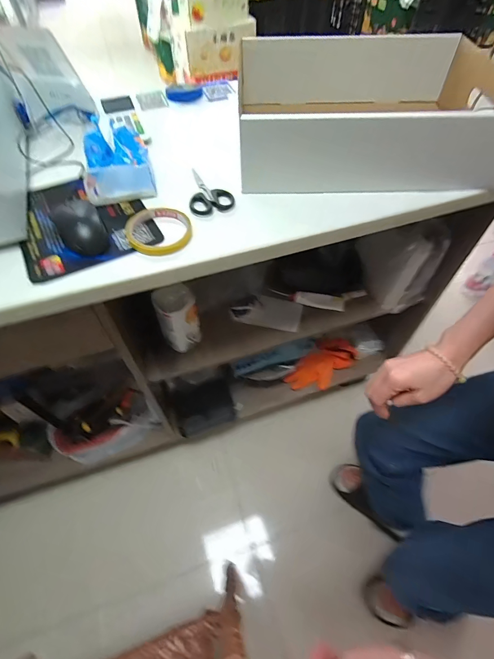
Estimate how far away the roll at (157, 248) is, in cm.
47.3
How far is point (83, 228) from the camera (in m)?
0.446
